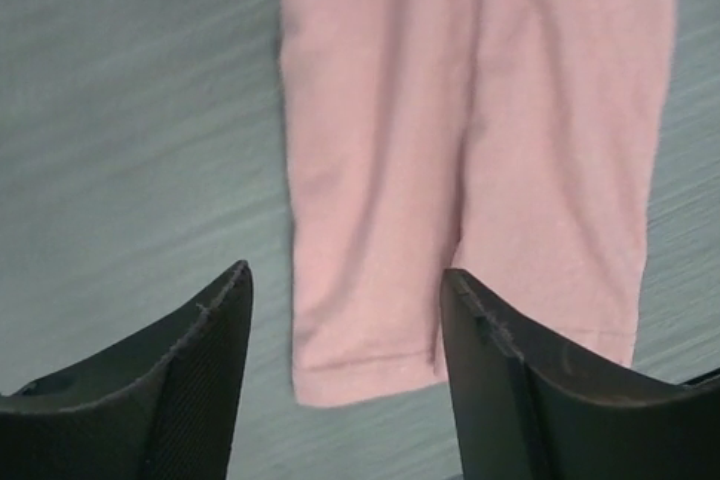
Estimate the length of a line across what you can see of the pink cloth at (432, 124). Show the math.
Actual span ≈ 21.5 cm
Edge pixels: (287, 124), (658, 124)
Span in the image = 658 - 287 = 371 px
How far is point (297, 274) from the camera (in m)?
0.335
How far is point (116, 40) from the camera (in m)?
0.288
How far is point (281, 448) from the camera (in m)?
0.370
